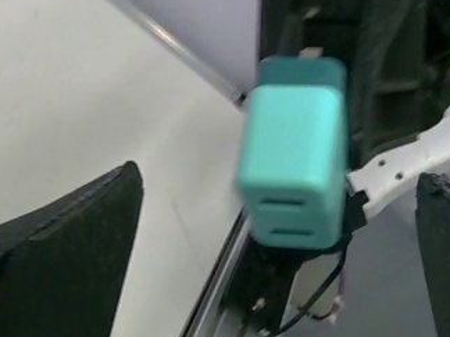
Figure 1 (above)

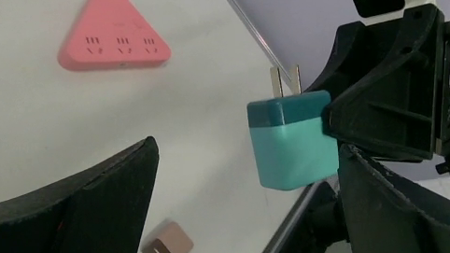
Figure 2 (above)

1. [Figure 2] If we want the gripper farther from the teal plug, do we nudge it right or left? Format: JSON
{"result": "left"}
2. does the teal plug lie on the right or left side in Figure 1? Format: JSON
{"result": "right"}
